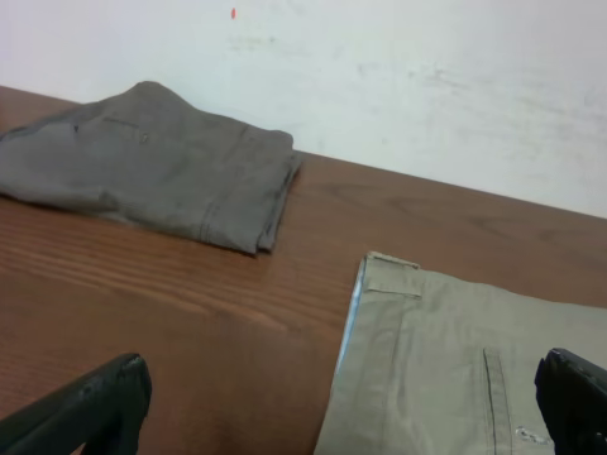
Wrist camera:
| the spot at (386, 285) compared to the shorts located at (507, 367), nearer | The shorts located at (507, 367). |
| measured depth of the spot at (490, 316) | 35.0 centimeters. |
| 3D dist the spot at (490, 316) to the spot at (386, 285) | 9.6 centimeters. |
| camera-nearest of the spot at (304, 387) and the spot at (363, 76) | The spot at (304, 387). |
| the spot at (242, 39) rearward offset from the spot at (520, 305) | 15.3 centimeters. |
| camera range to the spot at (80, 368) | 27.1 centimeters. |
| true distance the spot at (242, 39) to the shorts located at (507, 367) | 47.7 centimeters. |
